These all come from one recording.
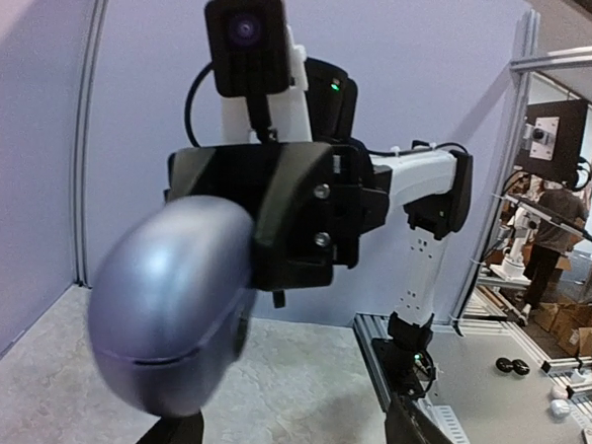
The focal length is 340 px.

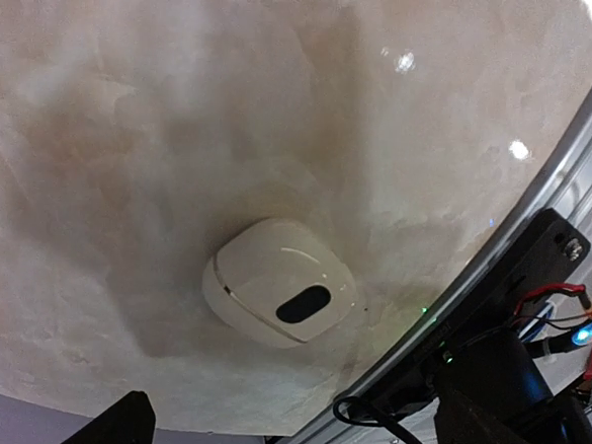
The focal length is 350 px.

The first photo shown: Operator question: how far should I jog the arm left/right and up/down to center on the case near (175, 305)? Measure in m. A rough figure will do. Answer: 0.02m left; 0.05m up
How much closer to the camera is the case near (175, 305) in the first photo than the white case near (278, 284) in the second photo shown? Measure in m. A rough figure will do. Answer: 0.05m
